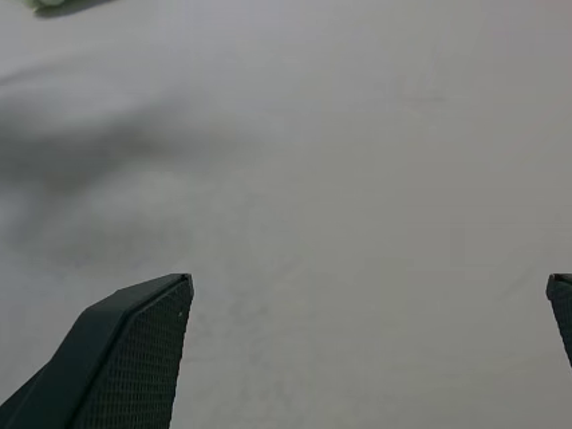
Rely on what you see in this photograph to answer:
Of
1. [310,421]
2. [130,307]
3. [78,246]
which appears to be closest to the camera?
[130,307]

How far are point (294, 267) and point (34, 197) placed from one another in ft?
0.51

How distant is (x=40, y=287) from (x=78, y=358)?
0.20 meters

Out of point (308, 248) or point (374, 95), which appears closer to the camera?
point (308, 248)

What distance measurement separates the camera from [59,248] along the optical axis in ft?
0.87

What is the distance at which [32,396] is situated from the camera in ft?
0.20

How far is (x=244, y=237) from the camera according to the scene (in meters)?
0.25

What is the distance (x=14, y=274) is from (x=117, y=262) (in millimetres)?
51

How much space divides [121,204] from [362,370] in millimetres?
158

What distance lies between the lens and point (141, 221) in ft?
0.89

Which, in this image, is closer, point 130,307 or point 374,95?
point 130,307

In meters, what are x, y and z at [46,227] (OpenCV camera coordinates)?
(-0.122, 0.007, 0.277)

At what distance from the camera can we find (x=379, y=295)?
0.22 meters

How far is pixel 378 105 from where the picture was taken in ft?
1.07

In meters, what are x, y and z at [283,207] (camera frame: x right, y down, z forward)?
(-0.001, -0.003, 0.265)

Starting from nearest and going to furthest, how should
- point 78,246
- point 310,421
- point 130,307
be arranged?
1. point 130,307
2. point 310,421
3. point 78,246

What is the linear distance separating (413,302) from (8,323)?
17.5 cm

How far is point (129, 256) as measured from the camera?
0.25 metres

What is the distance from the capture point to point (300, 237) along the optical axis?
0.813ft

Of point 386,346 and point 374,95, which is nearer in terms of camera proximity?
point 386,346

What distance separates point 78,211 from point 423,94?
213mm

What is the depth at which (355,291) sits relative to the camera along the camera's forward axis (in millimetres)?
221

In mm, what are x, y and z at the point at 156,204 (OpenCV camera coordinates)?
(-67, -5, 279)
